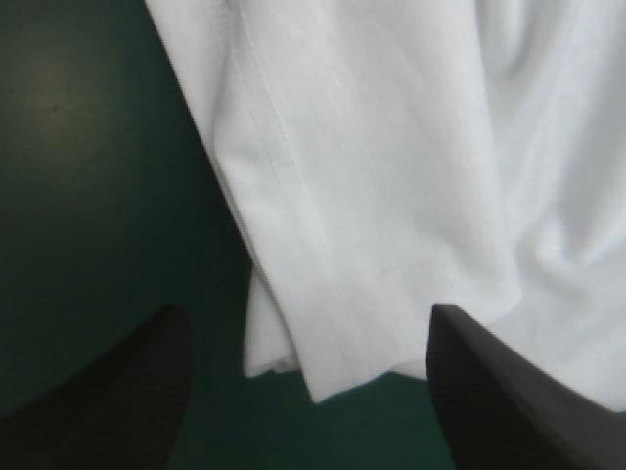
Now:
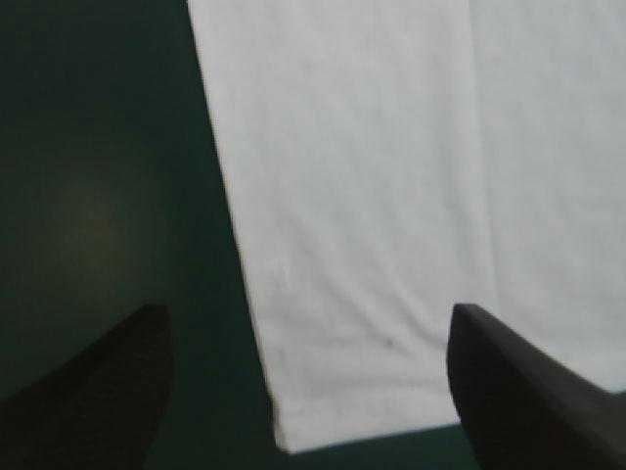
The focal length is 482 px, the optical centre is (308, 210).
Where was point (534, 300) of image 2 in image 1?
out of view
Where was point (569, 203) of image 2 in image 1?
out of view
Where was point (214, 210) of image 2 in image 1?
out of view
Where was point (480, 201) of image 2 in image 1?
out of view
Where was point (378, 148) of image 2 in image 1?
out of view
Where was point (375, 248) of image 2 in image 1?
out of view
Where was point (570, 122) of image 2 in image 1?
out of view
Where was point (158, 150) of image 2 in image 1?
out of view
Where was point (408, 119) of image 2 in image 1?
out of view
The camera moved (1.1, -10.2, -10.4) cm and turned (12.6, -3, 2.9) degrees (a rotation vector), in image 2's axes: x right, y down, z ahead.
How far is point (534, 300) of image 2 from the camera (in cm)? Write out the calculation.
In image 1: out of view, so can't triangulate
Depth by eye ≈ 25.7 cm
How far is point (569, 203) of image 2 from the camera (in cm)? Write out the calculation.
In image 1: out of view, so can't triangulate
Depth by eye ≈ 25.2 cm
